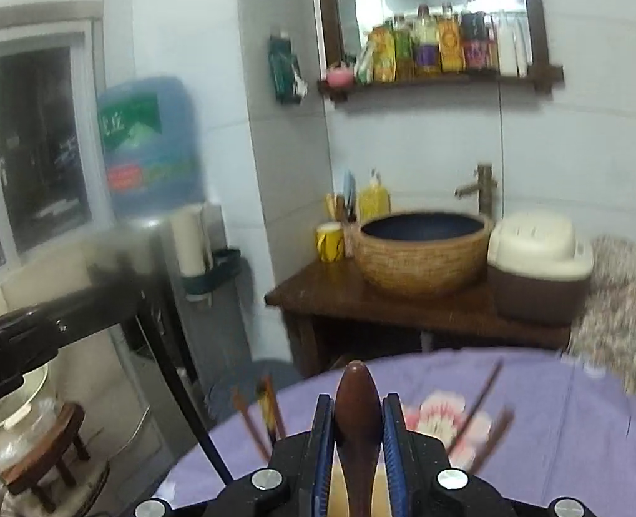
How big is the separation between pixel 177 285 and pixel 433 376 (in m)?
0.70

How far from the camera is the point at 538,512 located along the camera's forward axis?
0.06 metres

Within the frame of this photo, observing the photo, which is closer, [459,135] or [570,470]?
[570,470]

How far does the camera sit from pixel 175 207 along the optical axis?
3.349 ft

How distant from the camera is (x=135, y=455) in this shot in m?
1.16

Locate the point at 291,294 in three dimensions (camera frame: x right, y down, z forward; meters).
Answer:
(-0.074, 0.097, 1.047)

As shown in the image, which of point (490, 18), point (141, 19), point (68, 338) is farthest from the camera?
point (141, 19)

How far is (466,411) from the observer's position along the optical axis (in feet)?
1.65

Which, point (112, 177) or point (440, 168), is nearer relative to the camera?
point (112, 177)

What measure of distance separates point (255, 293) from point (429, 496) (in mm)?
1125

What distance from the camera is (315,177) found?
1.27 m

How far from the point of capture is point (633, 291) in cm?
59.2

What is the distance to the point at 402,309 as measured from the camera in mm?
868

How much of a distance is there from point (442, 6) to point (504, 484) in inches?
47.57

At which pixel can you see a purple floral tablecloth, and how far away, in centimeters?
[574, 456], 36.8 centimeters

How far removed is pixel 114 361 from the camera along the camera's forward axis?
1138 mm

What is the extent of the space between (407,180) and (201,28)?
0.81 m

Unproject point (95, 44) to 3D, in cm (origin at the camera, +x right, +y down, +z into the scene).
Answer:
(-75.6, -73.7, 98.1)
